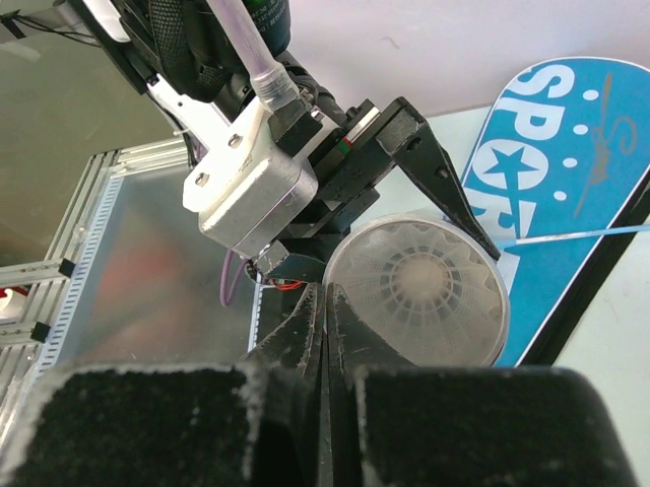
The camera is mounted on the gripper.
Query: Depth of the point at (x=293, y=136) from the viewer? Give it in meters. Format: JSON
Result: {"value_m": 0.133}
Query: The point at (x=244, y=133) to the point at (x=543, y=433), how far? Give it in meters. Format: JSON
Result: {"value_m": 0.130}
Query: Report the depth value at the point at (x=246, y=439). Give it in meters. Format: JSON
Result: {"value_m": 0.031}
